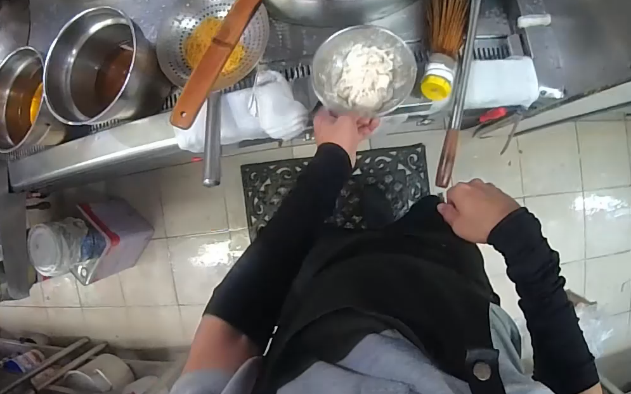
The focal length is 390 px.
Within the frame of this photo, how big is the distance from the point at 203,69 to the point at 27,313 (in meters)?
2.24

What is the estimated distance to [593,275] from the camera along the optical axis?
142.2 cm

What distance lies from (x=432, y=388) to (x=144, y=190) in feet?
5.50

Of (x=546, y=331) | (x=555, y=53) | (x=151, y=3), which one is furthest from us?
(x=151, y=3)

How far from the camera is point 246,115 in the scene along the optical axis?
0.74 m

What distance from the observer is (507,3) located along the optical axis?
73.3 cm

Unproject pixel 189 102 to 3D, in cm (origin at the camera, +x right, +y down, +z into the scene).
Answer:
(-19.0, -14.3, 55.6)

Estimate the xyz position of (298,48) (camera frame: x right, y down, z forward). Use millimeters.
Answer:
(-39, -318, 792)

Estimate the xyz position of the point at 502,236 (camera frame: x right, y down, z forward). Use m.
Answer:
(0.215, 0.044, 0.412)

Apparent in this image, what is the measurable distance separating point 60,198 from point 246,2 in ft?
5.56

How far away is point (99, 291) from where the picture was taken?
1731 mm

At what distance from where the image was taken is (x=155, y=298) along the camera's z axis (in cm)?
169.9

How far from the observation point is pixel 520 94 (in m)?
0.69

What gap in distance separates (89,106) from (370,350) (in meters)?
0.84

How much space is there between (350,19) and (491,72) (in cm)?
31.1

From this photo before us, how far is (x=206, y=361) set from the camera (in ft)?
1.16

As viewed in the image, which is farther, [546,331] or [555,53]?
[555,53]

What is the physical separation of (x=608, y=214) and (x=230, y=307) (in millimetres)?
1747

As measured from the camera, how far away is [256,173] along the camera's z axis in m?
1.59

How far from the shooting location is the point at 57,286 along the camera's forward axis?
180.3 centimetres

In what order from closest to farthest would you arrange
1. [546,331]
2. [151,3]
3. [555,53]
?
[546,331] < [555,53] < [151,3]

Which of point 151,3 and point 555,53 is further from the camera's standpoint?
point 151,3
